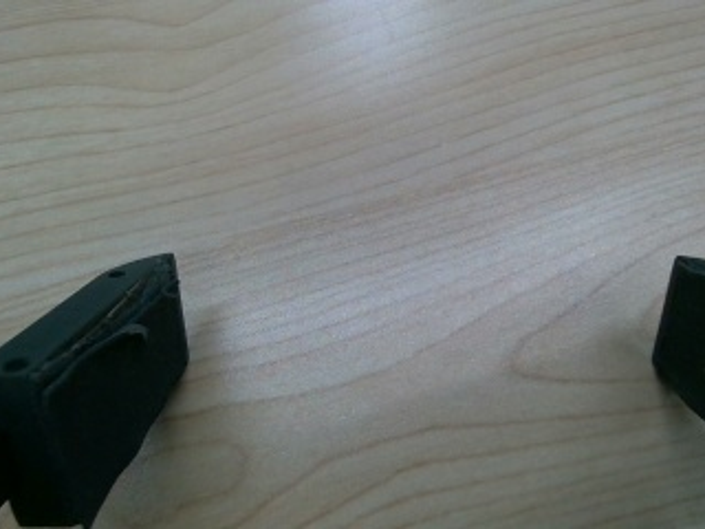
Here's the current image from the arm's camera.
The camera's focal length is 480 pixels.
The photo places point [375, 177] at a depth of 0.114 m.
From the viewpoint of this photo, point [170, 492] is 0.088 m away.
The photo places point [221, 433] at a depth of 0.092 m.
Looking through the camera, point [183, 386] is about 0.096 m away.
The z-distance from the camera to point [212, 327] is 0.101 m.
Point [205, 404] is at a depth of 0.094 m.
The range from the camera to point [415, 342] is 0.097 m.
